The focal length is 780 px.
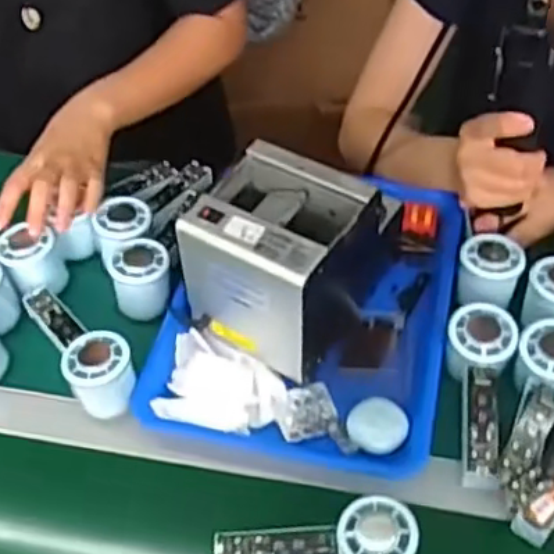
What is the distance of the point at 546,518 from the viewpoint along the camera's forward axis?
1.940 feet

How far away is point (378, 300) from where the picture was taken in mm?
743

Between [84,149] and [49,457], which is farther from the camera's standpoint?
[49,457]

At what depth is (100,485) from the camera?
1051 millimetres

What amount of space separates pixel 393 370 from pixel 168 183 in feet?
0.992

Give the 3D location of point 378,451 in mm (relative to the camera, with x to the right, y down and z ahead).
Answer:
(83, 144, 640)

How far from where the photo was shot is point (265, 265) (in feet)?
1.970

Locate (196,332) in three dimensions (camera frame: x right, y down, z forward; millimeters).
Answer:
(-75, 52, 725)

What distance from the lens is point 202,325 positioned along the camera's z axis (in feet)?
2.314

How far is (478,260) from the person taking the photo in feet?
2.325

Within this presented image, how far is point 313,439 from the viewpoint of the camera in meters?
0.663

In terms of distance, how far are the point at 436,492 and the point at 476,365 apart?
0.109 m

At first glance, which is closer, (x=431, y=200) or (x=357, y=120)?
(x=431, y=200)

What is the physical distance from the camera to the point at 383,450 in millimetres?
640

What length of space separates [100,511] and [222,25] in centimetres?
65.6

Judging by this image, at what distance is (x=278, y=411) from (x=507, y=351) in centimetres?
19.8

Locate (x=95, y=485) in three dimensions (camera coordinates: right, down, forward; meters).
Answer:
(-0.247, 0.284, 1.054)

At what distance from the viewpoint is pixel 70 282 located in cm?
77.2

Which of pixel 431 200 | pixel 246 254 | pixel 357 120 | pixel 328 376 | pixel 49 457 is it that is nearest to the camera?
pixel 246 254

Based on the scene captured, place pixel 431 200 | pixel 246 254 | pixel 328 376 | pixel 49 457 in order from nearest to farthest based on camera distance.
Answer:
pixel 246 254 → pixel 328 376 → pixel 431 200 → pixel 49 457

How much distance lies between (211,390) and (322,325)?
0.122 m

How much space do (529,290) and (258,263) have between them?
258 millimetres

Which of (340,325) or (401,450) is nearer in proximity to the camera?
(401,450)
